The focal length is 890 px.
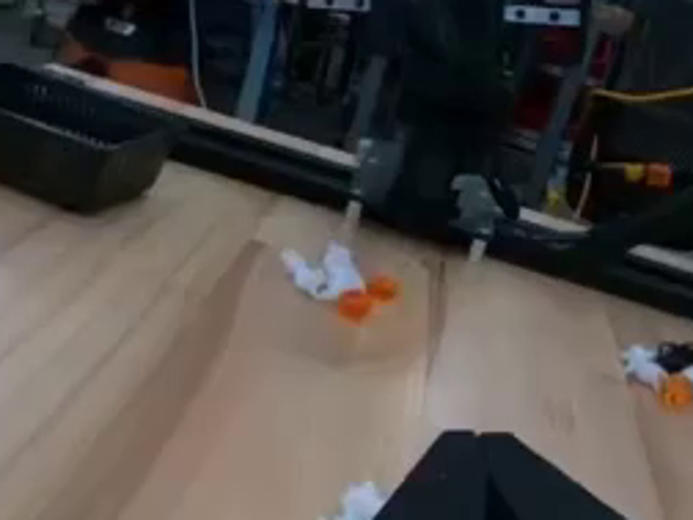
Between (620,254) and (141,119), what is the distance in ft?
1.336

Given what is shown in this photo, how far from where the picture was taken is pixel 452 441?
0.101 metres

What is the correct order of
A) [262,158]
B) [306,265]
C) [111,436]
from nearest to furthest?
[111,436] < [306,265] < [262,158]

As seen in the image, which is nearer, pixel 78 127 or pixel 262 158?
pixel 78 127

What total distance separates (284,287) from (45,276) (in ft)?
0.483

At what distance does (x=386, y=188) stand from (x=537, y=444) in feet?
1.029

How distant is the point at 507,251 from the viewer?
2.465ft

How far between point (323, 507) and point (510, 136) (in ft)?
1.435

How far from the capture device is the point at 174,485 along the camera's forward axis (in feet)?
1.229

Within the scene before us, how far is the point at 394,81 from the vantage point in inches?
28.16

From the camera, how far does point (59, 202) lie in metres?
0.608

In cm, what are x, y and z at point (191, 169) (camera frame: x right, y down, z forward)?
(-12.7, -7.4, 75.5)

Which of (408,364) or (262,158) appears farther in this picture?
(262,158)

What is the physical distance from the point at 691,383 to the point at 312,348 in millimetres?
275

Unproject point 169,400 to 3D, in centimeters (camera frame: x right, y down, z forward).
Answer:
(-8.5, 6.8, 43.3)

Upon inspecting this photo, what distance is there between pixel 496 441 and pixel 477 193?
0.651 meters

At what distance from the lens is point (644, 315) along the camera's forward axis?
72.5cm

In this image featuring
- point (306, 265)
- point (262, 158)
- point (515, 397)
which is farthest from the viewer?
point (262, 158)

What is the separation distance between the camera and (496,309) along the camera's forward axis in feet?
2.114

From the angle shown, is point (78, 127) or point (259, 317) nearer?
point (259, 317)

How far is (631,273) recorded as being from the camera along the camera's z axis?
2.470 feet

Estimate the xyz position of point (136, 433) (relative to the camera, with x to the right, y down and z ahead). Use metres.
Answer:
(-0.094, 0.078, 0.402)

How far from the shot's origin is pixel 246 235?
656 mm
